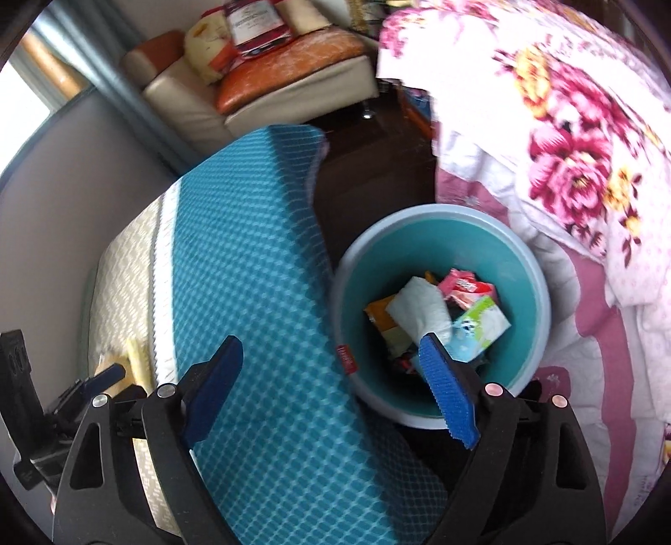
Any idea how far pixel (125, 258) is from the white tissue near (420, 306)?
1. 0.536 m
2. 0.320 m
1.
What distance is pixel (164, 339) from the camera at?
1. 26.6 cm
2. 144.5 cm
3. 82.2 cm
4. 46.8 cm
1.
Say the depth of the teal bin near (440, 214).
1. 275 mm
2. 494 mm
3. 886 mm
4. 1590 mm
1.
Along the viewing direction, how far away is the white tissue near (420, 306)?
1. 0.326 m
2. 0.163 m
1.
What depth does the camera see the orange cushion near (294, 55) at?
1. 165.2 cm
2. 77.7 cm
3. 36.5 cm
2.
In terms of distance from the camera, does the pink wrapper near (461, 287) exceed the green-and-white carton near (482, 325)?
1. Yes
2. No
1.
